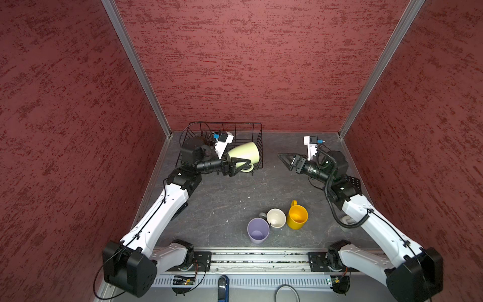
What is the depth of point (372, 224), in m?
0.47
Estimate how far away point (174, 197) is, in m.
0.49
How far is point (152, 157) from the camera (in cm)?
108.5
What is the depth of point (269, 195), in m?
0.95
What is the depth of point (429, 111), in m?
0.68
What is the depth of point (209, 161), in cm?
60.9
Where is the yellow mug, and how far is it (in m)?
(297, 216), 0.864 m
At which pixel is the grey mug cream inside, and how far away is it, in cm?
(277, 217), 85.9 cm
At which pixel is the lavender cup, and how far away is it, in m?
(258, 230), 0.831 m
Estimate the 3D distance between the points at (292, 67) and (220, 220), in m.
0.83
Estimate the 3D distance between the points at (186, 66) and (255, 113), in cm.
46.8
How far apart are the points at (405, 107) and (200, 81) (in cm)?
97.2
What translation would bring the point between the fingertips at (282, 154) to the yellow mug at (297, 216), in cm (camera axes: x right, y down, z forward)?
9.7, 29.6, 14.1
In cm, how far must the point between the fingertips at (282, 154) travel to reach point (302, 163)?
10.5
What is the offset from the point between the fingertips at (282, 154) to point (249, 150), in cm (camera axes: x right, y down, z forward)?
-13.3, -1.5, -6.2
